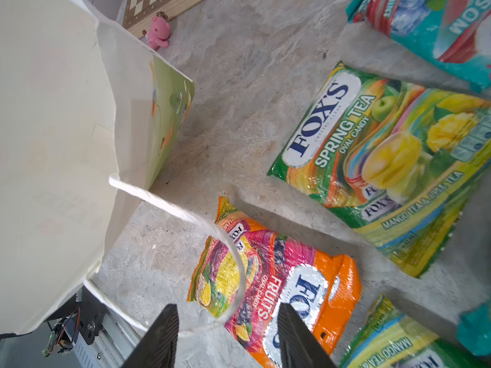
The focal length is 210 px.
> Which way should the gripper drift, left or right, to bump into the green packet at (x=390, y=150)?
right
> If a robot asked for the rightmost of the glossy orange rectangular packet at (x=293, y=274) and the teal packet at (x=472, y=35) picked the glossy orange rectangular packet at (x=293, y=274), did it make a mistake?
yes
> Suppose the glossy orange rectangular packet at (x=293, y=274) were carried across to the other side of the gripper. Would the gripper then be to the right of it, as the camera sees it?
yes
> If a vertical crop line were drawn between the teal packet at (x=472, y=35) and the green packet at (x=390, y=150), which side, left or right, should you keep to retain the green packet at (x=390, y=150)?
left
